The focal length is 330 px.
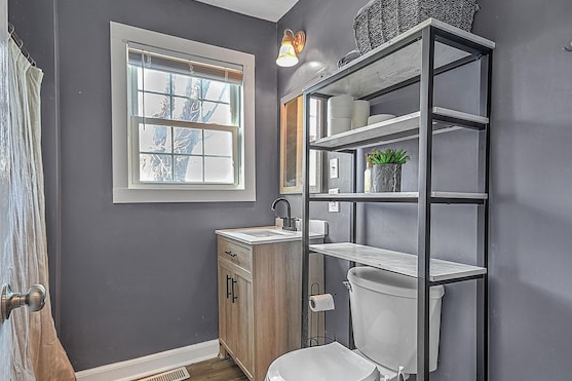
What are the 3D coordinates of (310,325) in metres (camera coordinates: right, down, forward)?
(0.15, 0.82, 2.01)

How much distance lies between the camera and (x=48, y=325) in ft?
5.37

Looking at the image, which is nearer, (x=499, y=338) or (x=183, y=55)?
(x=499, y=338)

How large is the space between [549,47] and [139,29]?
2138mm

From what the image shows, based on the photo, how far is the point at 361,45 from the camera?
142 centimetres

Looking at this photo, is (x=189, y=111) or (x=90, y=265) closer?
(x=90, y=265)

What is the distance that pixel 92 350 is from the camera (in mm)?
1960

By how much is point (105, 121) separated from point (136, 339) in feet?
4.56

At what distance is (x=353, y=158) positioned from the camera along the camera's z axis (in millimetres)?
1861

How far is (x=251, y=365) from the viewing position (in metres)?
1.84

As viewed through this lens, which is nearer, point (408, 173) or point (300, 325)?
point (408, 173)

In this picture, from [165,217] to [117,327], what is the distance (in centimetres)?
74

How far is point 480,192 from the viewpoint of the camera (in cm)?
125

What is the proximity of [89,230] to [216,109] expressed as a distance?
1.18 metres

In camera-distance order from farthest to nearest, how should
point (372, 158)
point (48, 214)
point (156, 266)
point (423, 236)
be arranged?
point (156, 266)
point (48, 214)
point (372, 158)
point (423, 236)

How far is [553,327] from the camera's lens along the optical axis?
3.48 feet

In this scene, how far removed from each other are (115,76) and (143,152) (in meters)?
0.49

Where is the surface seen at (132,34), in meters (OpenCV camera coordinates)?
(-0.97, -0.99, 2.11)

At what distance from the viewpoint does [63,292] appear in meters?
1.90

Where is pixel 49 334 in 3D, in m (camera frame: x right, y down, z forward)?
(-1.20, 0.73, 1.64)

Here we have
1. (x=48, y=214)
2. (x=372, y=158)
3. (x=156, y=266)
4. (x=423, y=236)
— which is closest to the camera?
(x=423, y=236)

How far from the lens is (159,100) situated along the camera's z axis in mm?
2252

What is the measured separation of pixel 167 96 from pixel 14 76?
0.96 meters
